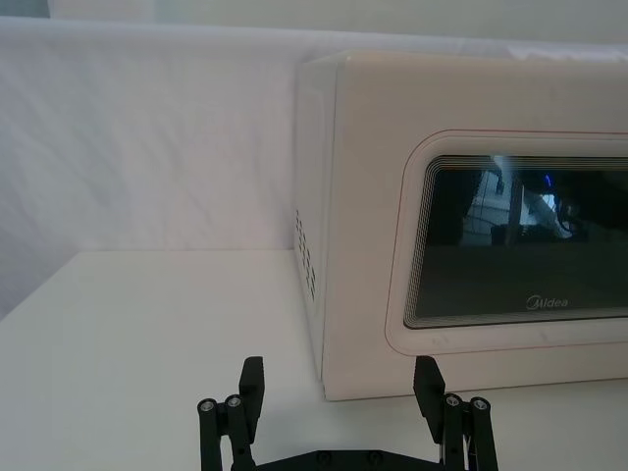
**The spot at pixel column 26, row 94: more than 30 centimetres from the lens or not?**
yes

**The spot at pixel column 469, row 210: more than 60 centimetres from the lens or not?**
no

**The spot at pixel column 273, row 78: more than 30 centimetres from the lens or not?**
yes

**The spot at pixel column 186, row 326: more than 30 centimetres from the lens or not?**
yes

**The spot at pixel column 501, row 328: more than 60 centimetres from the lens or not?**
no

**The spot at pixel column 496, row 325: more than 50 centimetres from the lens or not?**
no

